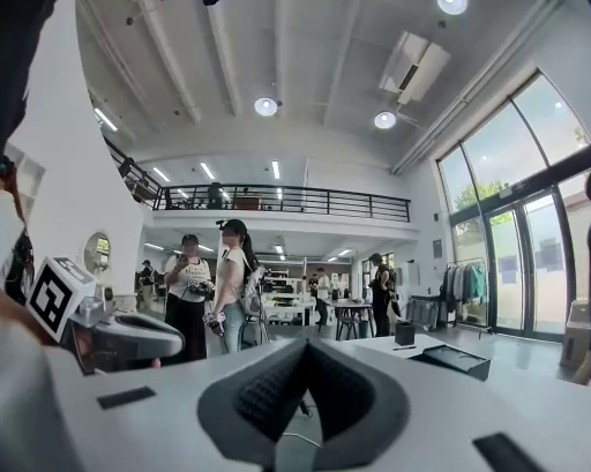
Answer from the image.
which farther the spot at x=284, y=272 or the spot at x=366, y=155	The spot at x=284, y=272
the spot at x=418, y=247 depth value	14ft
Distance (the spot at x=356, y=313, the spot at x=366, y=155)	16ft
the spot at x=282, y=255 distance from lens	22ft
